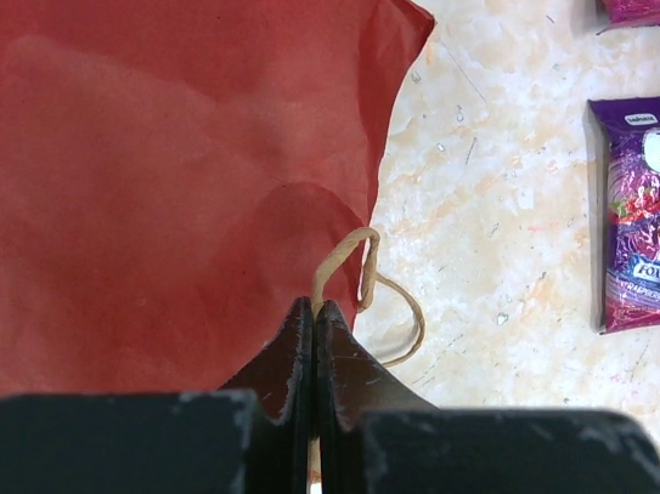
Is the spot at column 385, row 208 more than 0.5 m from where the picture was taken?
No

